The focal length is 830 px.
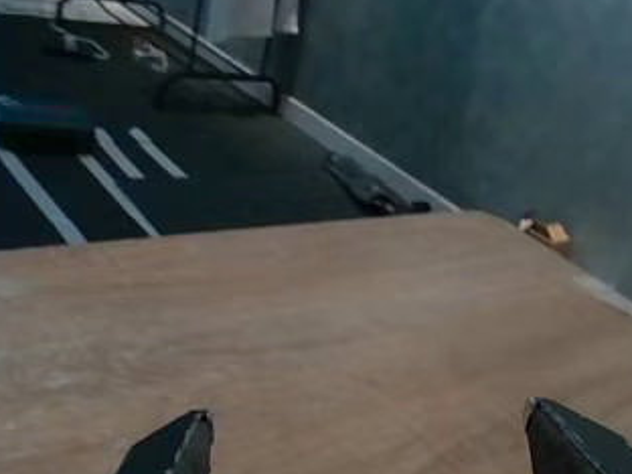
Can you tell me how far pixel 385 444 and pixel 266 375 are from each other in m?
0.067

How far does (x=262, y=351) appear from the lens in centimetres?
41.3

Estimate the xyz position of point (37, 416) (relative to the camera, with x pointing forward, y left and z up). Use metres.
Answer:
(0.331, 0.114, -0.073)

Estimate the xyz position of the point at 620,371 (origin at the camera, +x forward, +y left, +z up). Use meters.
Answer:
(0.486, -0.180, -0.080)

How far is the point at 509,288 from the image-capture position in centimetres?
55.5

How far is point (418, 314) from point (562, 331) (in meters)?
0.098

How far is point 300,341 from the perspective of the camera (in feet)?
1.410

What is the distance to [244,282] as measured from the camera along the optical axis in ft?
1.553

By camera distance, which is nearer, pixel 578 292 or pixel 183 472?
pixel 183 472

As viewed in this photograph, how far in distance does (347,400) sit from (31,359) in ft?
0.480

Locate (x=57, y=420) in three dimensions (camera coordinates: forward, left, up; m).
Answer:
(0.331, 0.106, -0.075)

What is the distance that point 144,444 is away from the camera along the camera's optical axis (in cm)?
9.4

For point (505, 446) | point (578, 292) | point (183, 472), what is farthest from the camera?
point (578, 292)

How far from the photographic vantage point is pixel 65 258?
0.452 metres

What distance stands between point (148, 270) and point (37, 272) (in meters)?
0.060

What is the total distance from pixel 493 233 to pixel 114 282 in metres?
0.313

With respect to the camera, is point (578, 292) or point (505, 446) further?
point (578, 292)

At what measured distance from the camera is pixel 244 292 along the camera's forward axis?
0.461 m

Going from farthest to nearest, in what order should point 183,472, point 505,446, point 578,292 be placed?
point 578,292
point 505,446
point 183,472

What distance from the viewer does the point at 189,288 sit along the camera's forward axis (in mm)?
452

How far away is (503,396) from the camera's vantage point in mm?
429

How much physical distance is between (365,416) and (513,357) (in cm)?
12.6
